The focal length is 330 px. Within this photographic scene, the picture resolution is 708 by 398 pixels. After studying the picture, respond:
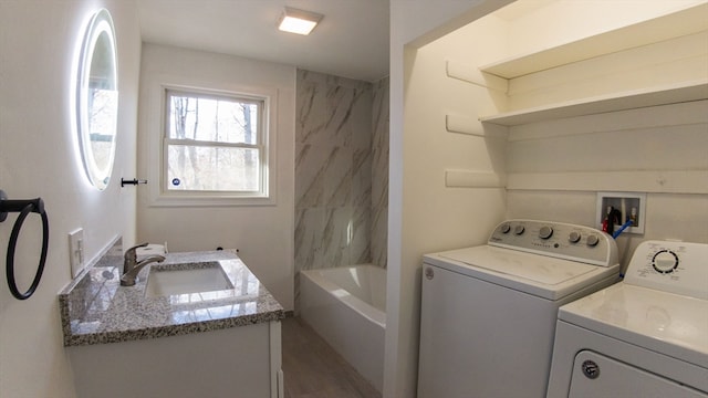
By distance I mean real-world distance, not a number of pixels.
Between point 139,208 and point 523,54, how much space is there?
2.80 m

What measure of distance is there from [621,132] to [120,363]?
2.17 meters

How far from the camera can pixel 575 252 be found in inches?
61.0

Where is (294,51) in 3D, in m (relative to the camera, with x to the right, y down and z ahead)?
(-0.49, -1.23, 2.78)

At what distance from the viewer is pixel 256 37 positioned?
2514 mm

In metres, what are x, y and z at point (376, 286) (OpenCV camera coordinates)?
(0.23, 0.87, 3.32)

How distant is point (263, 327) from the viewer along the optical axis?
1.13 metres

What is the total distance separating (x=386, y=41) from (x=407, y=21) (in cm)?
111

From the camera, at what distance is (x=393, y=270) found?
170cm

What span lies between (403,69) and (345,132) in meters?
1.86

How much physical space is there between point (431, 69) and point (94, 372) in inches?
69.8

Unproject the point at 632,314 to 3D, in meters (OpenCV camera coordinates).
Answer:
(0.87, 0.36, 1.04)

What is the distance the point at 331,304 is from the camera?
8.61ft

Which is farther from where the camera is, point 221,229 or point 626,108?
point 221,229

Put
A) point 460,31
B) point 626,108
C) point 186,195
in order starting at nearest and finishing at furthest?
point 626,108 < point 460,31 < point 186,195

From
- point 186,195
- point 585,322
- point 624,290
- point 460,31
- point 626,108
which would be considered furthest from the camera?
point 186,195

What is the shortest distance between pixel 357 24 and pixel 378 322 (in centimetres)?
199

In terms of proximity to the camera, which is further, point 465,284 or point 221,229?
point 221,229

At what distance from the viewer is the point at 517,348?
125 centimetres

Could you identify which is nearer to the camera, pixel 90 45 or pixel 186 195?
pixel 90 45

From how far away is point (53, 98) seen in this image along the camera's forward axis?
81 cm

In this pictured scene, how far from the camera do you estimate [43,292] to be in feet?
2.52

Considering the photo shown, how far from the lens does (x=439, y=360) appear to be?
1553 millimetres
